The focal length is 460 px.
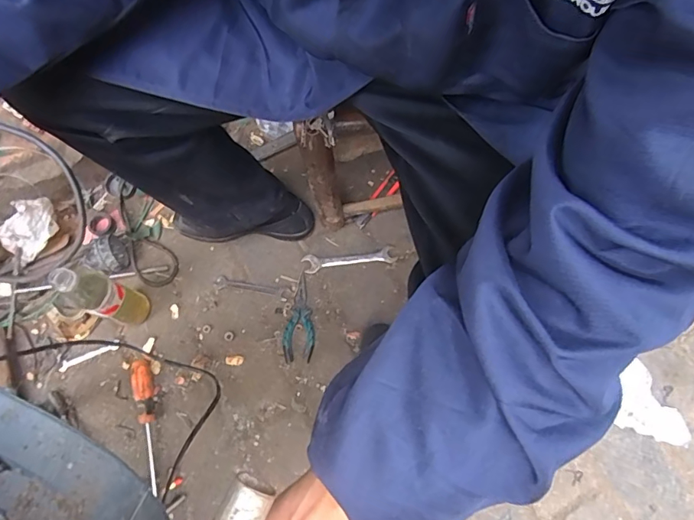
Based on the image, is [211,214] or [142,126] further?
[211,214]

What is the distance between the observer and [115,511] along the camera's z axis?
1.195 ft

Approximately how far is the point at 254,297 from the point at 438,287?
62.4 centimetres

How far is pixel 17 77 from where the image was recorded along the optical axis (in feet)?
1.21

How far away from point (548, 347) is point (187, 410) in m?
0.74

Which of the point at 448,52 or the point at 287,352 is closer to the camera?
the point at 448,52

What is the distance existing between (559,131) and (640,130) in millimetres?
55

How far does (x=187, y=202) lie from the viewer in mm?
704

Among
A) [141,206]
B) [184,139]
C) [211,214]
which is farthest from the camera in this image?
[141,206]

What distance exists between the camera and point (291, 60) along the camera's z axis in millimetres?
475

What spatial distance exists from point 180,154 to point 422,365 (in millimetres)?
458

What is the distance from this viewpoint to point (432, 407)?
0.25 meters

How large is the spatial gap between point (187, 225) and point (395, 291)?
16.53 inches

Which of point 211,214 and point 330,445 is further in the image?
point 211,214

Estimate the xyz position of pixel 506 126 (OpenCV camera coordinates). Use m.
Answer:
(0.138, -0.115, 0.395)

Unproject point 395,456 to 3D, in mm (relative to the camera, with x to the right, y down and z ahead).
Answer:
(27, 109, 255)

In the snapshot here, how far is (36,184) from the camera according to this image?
863mm

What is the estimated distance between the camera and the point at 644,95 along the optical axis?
0.628 ft

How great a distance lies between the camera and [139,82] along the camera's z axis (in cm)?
46.6

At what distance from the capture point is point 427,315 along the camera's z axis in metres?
0.28

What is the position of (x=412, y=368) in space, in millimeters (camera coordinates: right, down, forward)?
(38, 63, 266)

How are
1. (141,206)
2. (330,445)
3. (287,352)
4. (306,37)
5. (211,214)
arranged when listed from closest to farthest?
(330,445) → (306,37) → (211,214) → (287,352) → (141,206)

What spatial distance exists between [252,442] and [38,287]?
1.673 feet
